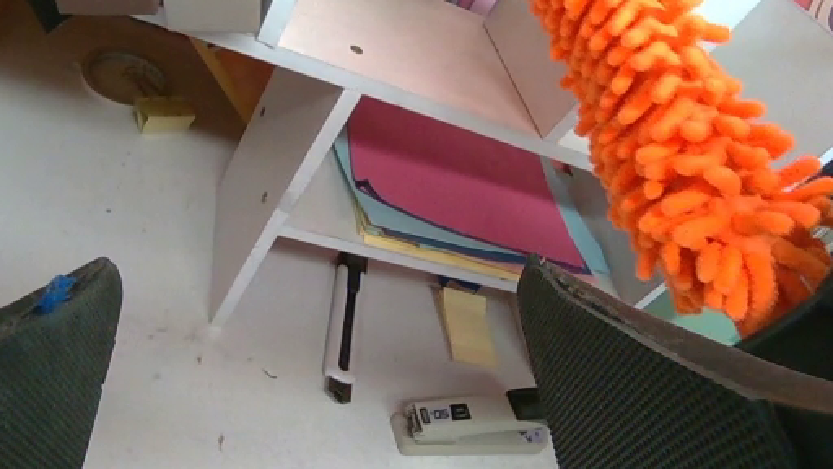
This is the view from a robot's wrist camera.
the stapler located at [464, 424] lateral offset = Right by 10.7 cm
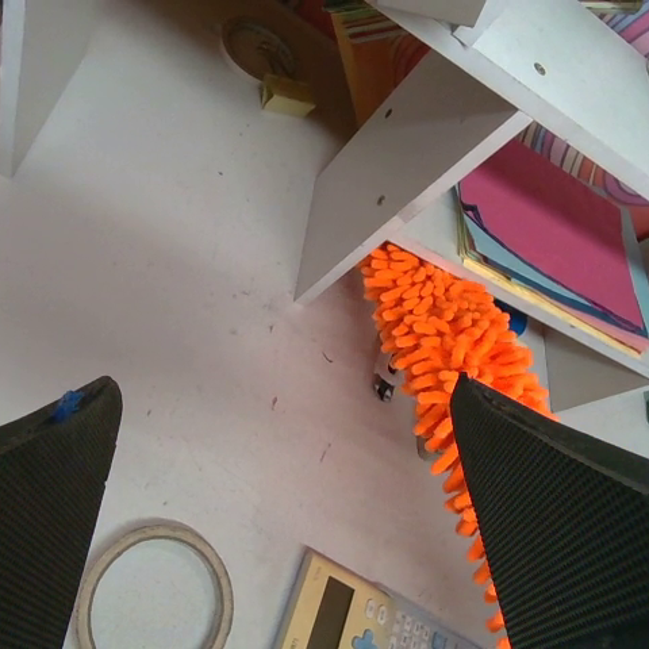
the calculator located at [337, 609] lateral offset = Right by 3.3 cm
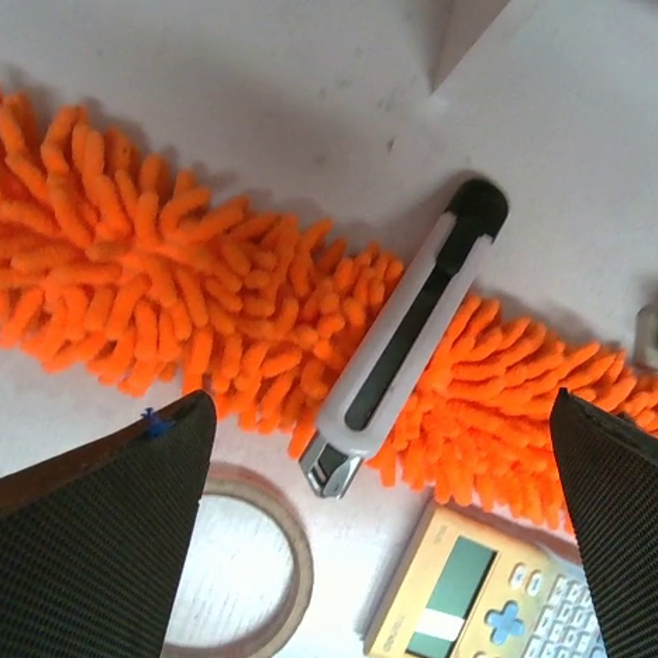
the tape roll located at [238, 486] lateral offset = Left by 6.4 cm
